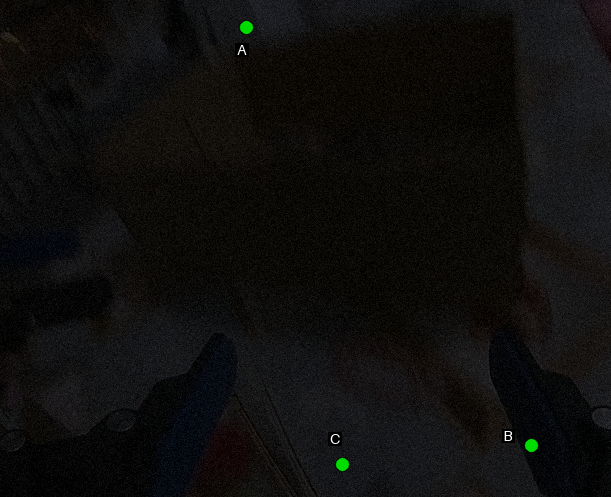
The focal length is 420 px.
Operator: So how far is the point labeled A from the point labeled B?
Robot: 213.5 centimetres
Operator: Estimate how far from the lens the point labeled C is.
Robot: 18.1 centimetres
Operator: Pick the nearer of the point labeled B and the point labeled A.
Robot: the point labeled B
